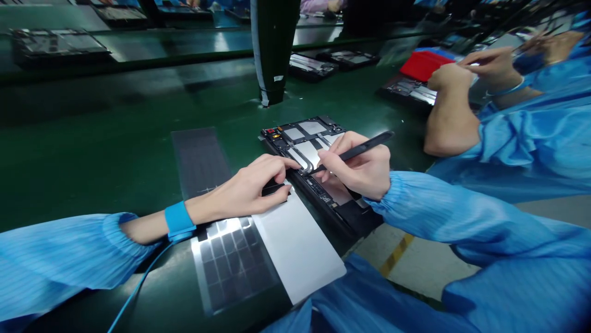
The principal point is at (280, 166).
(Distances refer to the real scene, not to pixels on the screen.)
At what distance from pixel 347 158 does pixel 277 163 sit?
0.246 feet

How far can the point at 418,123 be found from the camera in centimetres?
36.1

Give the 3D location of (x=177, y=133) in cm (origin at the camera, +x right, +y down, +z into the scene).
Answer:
(-18.4, -7.9, 25.7)

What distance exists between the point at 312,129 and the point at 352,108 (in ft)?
0.598

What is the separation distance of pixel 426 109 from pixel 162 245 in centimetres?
64.9

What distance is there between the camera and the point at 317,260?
0.539ft

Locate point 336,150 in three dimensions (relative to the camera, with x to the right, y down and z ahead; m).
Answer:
(0.062, -0.024, 0.158)

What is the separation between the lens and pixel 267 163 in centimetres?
15.6

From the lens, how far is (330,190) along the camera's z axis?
199 millimetres

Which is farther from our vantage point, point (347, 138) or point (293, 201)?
point (293, 201)

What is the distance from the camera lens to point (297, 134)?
25.6cm

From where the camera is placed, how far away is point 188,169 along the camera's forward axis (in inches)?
8.70

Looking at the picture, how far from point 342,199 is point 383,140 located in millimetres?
109

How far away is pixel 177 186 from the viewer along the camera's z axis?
0.672 feet

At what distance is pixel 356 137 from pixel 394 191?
88 mm

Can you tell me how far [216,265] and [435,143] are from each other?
17.25 inches

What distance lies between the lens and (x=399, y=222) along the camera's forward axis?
153mm

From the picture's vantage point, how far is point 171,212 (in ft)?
0.494

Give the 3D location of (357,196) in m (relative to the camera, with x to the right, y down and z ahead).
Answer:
(0.108, 0.054, 0.200)
